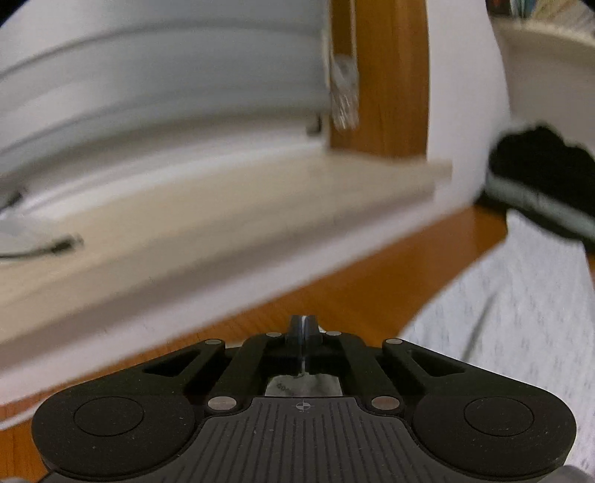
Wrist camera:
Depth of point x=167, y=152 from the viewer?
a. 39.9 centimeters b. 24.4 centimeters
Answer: b
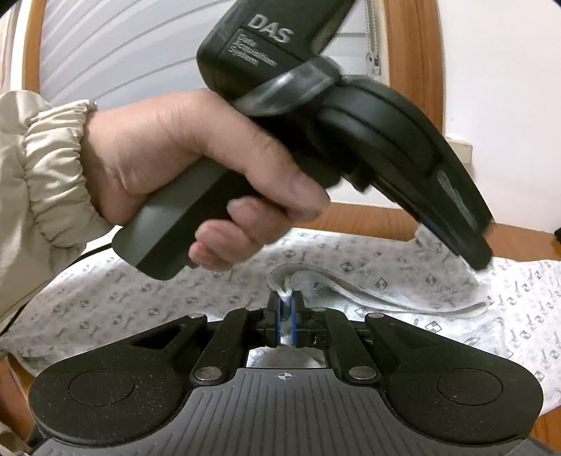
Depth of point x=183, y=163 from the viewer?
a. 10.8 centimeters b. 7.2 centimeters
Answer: a
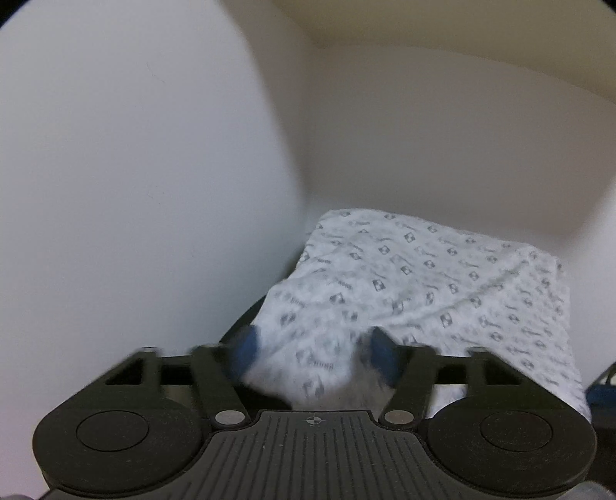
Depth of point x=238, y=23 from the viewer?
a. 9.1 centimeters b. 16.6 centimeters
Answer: b
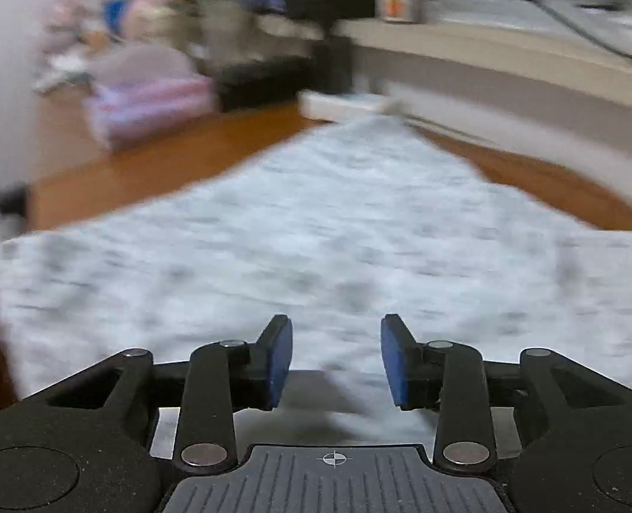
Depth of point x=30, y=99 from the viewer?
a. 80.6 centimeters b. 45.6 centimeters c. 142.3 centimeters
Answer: c
